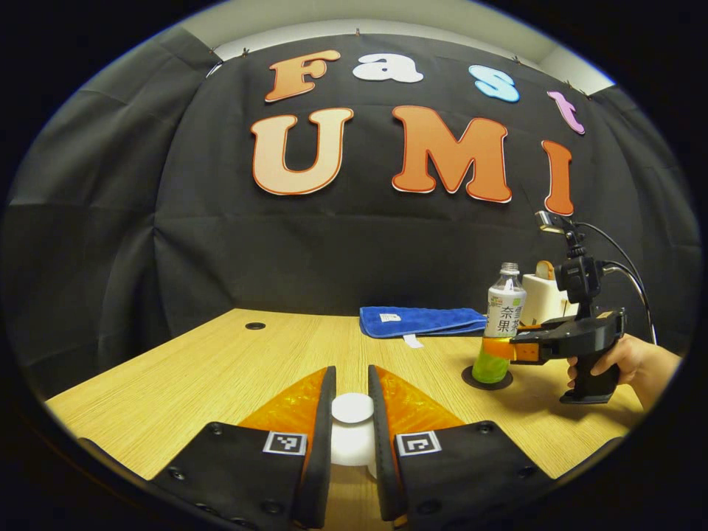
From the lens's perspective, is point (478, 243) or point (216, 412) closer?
point (216, 412)

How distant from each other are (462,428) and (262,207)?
0.68 meters

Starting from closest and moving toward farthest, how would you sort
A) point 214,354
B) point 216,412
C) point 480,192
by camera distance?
point 216,412 → point 214,354 → point 480,192

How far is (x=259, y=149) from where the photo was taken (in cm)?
57.6

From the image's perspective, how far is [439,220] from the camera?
59.4cm

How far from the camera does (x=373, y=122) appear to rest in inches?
21.67

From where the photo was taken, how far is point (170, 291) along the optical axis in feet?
1.99

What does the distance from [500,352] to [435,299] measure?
377 mm

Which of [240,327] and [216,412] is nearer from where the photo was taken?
[216,412]

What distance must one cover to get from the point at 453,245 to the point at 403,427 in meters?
0.60

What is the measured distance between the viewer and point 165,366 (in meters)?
0.28

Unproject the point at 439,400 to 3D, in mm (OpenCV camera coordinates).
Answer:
(131, 230, 286)

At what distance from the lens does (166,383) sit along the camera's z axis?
0.24 m

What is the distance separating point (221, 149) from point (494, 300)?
0.83m

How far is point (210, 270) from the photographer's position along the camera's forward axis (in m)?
0.64

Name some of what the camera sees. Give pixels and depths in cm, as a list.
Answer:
- bottle (504,313): 28.2 cm
- white teacup lid (353,407): 9.7 cm
- wooden table (208,369): 32.7 cm
- coaster (492,386): 29.3 cm
- folded blue cloth (422,321): 57.0 cm

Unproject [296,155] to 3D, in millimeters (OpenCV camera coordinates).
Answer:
(-158, -351, 582)

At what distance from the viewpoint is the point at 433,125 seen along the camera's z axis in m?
0.53
